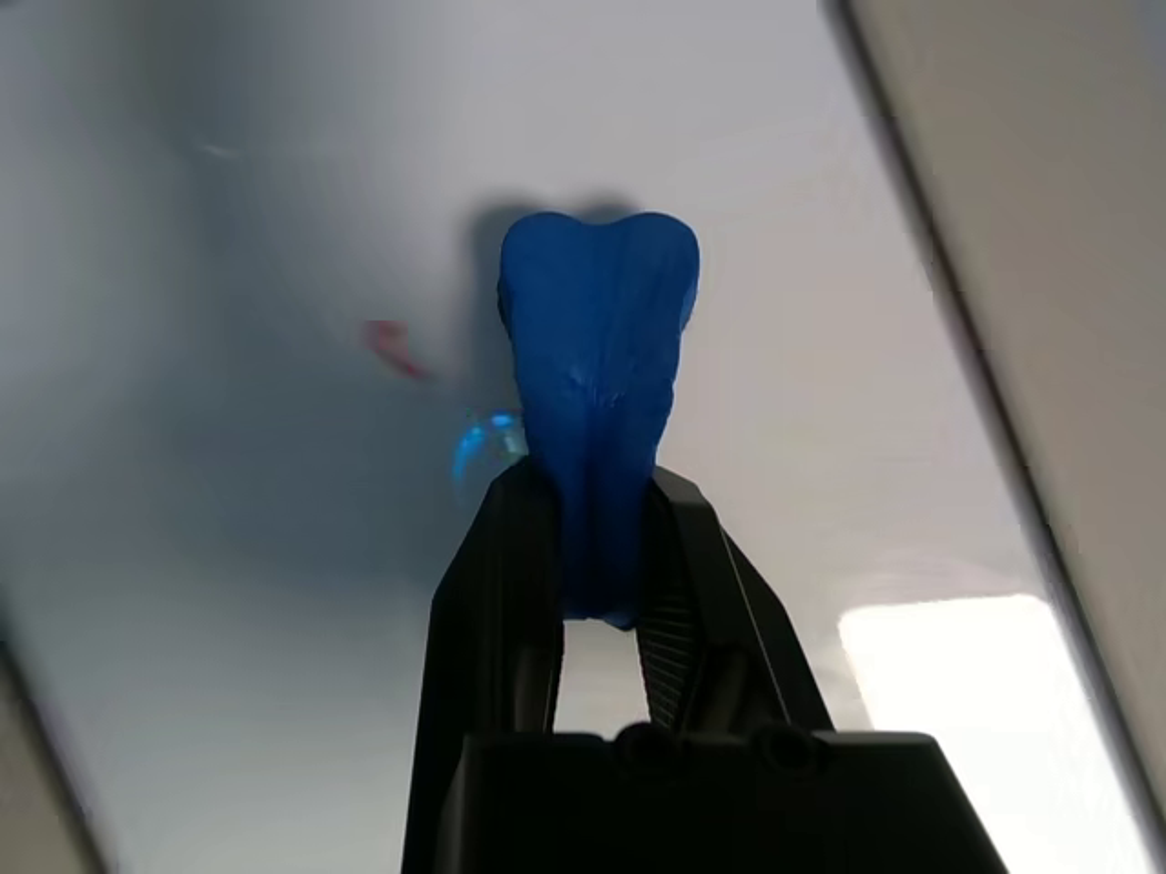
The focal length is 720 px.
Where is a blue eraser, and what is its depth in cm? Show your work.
Location: (596, 299)
Endpoints: (578, 617), (602, 224)
Apparent size = sqrt((602 - 578)**2 + (617 - 224)**2) = 394 px
Real size ~ 7.1 cm
Depth = focal length * real size / apparent size = 720 * 7.1 / 394 = 13.0 cm
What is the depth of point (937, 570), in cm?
17.6
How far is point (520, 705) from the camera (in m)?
0.08
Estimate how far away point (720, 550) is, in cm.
10.2
